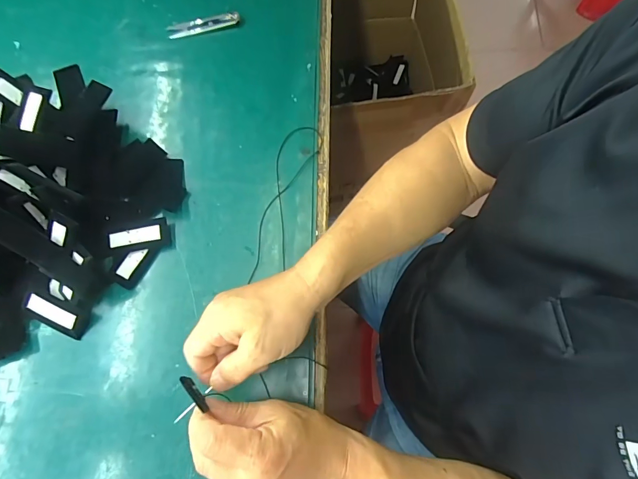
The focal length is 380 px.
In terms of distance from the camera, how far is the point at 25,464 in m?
0.36

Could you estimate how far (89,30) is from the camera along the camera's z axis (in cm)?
52.7

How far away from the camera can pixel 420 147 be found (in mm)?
365

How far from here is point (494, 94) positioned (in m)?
0.35

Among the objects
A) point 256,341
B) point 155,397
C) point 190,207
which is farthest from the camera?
point 190,207

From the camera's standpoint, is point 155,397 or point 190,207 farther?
point 190,207

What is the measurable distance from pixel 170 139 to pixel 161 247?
14.2 cm

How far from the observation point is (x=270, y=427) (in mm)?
293

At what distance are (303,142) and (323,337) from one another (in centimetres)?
23.4

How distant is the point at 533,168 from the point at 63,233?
1.369 ft

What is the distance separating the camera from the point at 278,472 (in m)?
0.27

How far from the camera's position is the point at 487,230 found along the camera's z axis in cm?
31.1

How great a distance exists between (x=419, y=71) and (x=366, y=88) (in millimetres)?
172

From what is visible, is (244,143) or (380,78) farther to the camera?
(380,78)

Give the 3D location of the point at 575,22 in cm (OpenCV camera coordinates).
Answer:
(108.7, -92.2, 163.6)

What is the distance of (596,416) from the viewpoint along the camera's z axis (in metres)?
0.20

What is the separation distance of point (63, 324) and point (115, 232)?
4.31 inches

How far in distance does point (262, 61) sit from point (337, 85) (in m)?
0.73

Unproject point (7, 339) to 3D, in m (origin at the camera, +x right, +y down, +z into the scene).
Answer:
(-0.324, 0.104, 0.383)

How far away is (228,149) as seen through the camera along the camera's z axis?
464 millimetres

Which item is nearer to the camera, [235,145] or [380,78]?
[235,145]

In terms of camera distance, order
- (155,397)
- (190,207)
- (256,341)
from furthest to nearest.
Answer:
(190,207) → (155,397) → (256,341)

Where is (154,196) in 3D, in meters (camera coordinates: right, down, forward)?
(-0.195, -0.051, 0.442)
